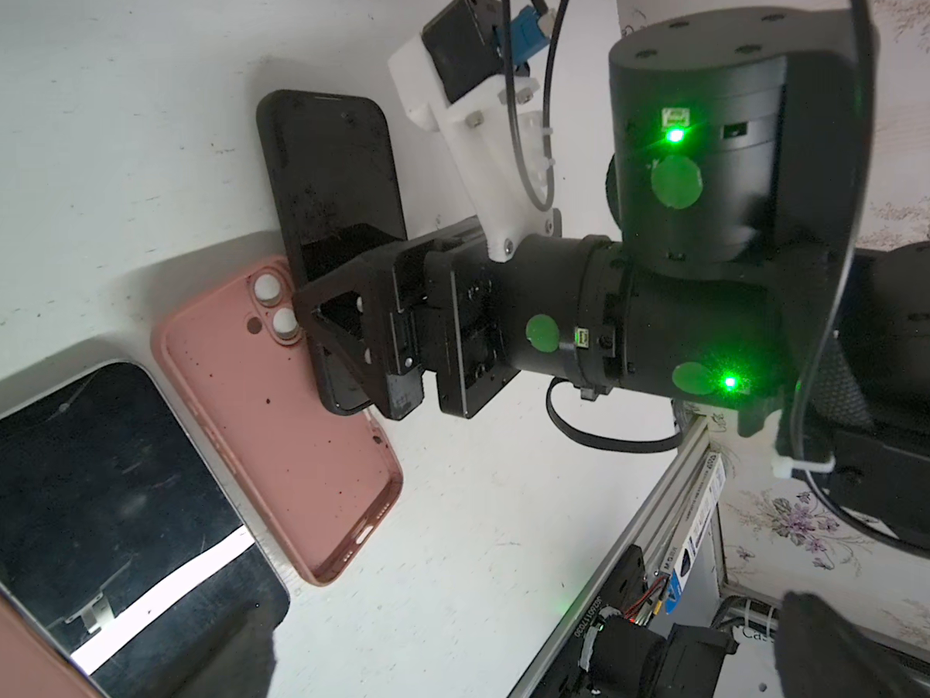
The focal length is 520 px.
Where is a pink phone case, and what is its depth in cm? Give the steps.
Position in the image: (316, 468)
Opposite edges: (210, 292), (364, 541)
Size in pixels = √((364 - 210)² + (541 - 292)²) = 293 px
Physical size ≈ 15.3 cm
Depth = focal length · physical size / size in pixels = 520 · 15.3 / 293 = 27.2 cm
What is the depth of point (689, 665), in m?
0.432
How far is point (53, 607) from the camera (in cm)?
19.7
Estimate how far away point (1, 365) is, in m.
0.187
